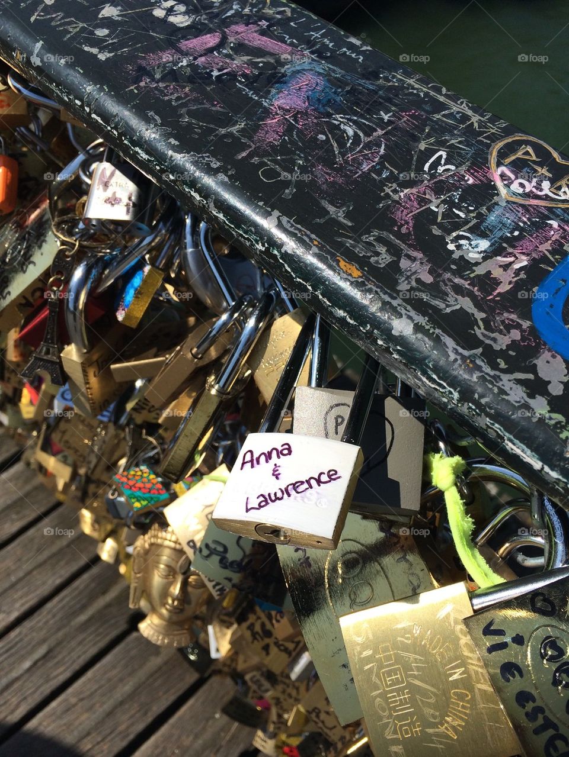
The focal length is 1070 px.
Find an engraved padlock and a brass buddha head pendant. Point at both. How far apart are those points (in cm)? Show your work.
Engraved padlock: at (296, 472), depth ~ 33.1 cm
Brass buddha head pendant: at (165, 588), depth ~ 50.1 cm
Gap in the image plane ~ 9.1 cm
Depth gap = 50.1 - 33.1 = 17.0 cm
Straight-line distance = sqrt(gap in the image plane**2 + depth gap**2) = sqrt(9.1**2 + 17.0**2) = 19.3 cm
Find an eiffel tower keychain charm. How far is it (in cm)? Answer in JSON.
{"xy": [51, 338], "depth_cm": 49.9}
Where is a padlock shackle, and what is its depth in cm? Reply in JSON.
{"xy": [288, 377], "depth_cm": 38.5}
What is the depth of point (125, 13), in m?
0.42
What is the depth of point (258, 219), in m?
0.35
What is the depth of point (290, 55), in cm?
39.5
